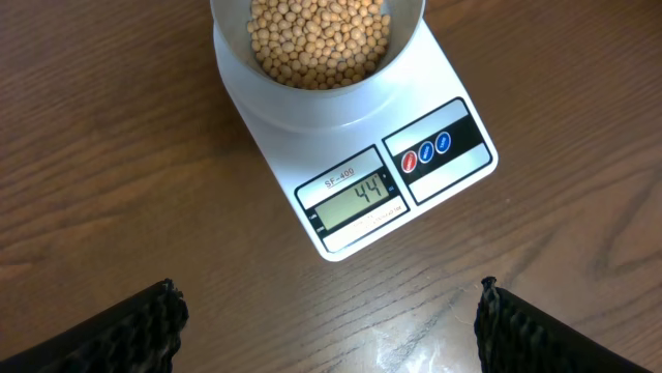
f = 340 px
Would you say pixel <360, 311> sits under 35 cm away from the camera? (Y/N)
Y

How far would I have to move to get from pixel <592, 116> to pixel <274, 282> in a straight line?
28.5 cm

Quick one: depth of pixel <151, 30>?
26.8 cm

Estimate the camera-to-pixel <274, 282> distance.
25.7 cm

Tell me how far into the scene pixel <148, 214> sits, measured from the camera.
25.9 cm

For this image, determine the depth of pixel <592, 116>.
26.8 cm

